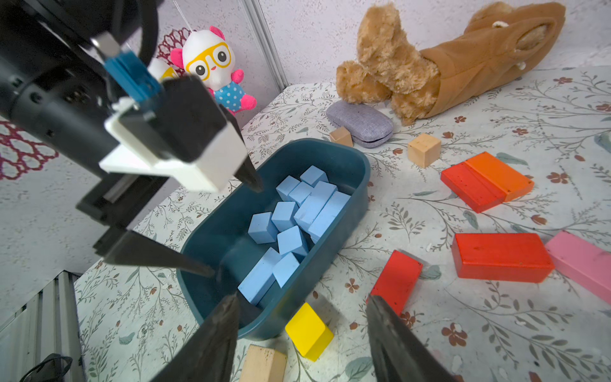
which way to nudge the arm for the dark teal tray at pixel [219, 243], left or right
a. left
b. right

a.

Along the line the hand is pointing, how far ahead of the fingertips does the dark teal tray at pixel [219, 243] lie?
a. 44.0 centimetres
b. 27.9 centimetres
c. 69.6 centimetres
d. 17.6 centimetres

d.

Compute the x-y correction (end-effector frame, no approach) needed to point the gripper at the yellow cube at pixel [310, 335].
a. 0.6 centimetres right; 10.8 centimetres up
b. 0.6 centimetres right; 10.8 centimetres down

b.

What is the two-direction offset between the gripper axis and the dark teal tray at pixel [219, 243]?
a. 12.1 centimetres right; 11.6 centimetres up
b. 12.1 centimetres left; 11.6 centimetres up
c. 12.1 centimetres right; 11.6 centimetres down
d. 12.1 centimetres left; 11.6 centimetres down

d.

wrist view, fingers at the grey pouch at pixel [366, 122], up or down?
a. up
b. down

a.

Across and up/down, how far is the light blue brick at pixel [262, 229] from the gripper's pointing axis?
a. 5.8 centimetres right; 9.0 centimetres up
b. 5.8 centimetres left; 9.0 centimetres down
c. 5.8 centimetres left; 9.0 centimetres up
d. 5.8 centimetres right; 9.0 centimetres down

b.

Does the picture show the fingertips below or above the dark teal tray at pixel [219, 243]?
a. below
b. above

a.

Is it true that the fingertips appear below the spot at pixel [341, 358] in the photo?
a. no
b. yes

a.

